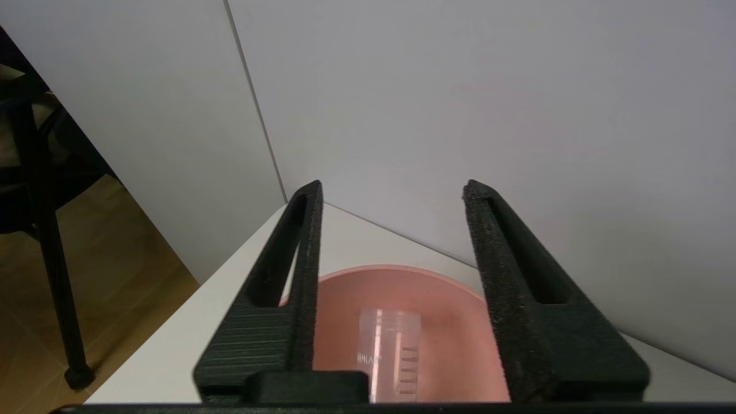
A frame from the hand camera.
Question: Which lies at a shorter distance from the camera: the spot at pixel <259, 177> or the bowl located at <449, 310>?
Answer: the bowl located at <449, 310>

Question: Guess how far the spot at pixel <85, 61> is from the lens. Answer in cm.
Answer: 38.5 centimetres

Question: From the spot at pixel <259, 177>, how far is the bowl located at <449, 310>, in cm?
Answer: 23.3 centimetres

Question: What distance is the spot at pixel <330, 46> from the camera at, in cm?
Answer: 21.4 centimetres

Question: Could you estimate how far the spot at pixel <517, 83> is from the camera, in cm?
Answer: 17.3 centimetres

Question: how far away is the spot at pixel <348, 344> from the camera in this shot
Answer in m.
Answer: 0.224 metres

